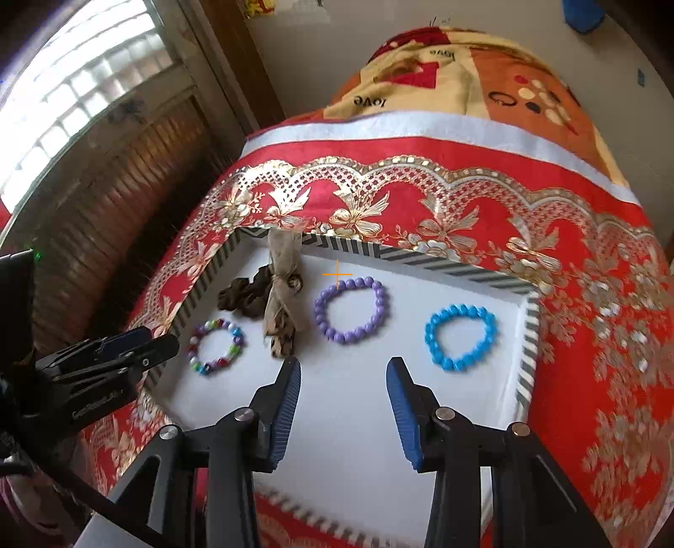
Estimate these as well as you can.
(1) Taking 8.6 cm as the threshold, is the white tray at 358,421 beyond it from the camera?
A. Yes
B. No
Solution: A
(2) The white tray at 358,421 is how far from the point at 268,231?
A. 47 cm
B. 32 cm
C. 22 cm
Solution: C
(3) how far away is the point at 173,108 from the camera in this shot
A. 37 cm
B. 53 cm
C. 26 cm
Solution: A
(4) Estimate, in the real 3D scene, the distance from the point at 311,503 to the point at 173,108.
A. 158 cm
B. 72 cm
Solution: B
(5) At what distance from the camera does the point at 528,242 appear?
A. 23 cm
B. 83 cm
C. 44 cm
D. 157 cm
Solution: A
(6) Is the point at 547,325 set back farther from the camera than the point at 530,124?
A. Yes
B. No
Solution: B
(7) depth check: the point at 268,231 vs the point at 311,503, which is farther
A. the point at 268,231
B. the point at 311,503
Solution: A
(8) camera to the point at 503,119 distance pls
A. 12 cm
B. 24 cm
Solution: B
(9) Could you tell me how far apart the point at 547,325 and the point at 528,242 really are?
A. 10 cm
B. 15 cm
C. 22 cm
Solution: A
